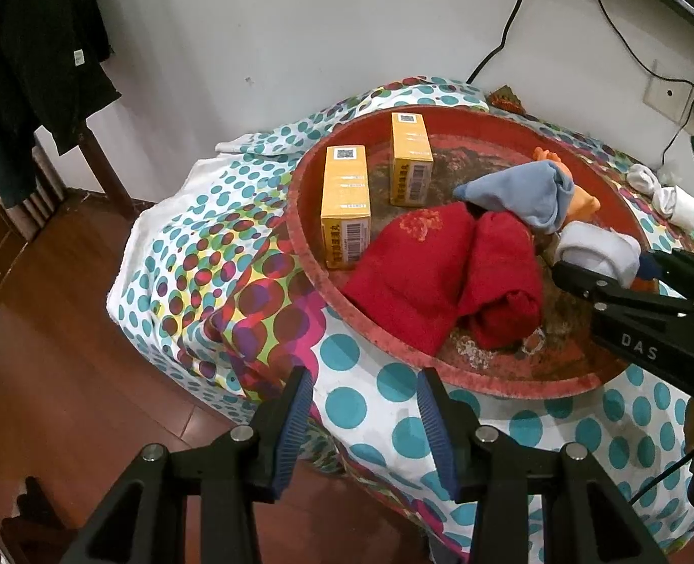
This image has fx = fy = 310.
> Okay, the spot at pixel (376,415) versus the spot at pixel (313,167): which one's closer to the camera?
The spot at pixel (376,415).
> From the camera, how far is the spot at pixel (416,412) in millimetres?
162 millimeters.
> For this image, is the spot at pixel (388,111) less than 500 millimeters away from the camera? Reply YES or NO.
YES.
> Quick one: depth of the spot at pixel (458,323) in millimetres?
186 millimeters.
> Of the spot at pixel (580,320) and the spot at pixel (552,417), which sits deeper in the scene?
The spot at pixel (580,320).
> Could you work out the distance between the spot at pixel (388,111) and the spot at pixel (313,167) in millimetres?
123 millimeters.
